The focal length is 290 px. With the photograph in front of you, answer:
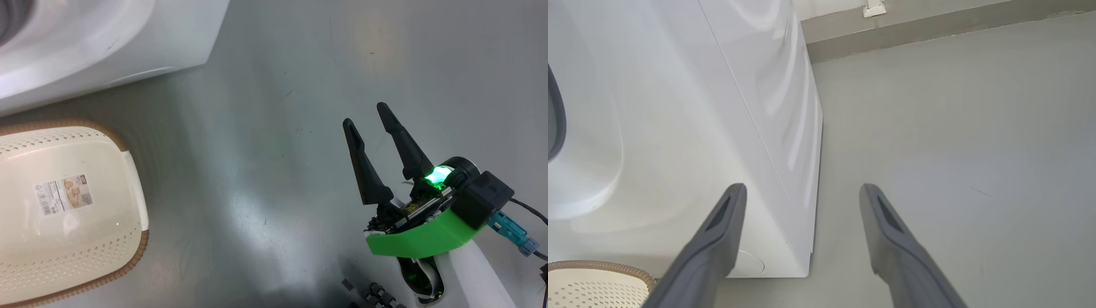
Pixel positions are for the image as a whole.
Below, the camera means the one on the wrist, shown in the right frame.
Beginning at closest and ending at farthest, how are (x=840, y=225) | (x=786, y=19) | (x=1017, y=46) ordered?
(x=786, y=19), (x=840, y=225), (x=1017, y=46)

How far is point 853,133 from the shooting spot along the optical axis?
0.65 m

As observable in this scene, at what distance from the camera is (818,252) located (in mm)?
466

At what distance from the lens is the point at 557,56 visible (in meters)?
0.20

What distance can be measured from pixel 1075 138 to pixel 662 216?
651 millimetres

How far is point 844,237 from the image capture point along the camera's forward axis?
1.560ft

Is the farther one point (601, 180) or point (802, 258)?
point (802, 258)

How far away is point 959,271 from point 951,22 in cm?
71.1

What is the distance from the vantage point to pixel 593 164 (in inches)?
11.31

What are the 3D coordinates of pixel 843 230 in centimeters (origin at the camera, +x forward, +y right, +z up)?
(48.5, 3.5, -12.6)

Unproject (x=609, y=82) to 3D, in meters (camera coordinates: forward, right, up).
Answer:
(0.197, -0.160, 0.054)

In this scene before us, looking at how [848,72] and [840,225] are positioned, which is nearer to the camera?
[840,225]

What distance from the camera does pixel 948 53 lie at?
0.80 meters

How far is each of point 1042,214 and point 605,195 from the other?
0.58 metres

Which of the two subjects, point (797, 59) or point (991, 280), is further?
point (797, 59)

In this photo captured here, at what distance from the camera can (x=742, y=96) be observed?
0.848 feet

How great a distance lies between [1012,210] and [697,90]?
46.5cm

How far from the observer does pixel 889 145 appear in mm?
604

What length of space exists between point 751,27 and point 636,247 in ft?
1.11

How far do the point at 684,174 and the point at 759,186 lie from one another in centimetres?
7.4

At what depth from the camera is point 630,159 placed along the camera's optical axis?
0.25 m

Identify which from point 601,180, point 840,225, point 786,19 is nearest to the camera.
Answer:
point 601,180

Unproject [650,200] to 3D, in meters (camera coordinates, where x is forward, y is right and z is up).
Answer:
(0.296, -0.187, -0.051)
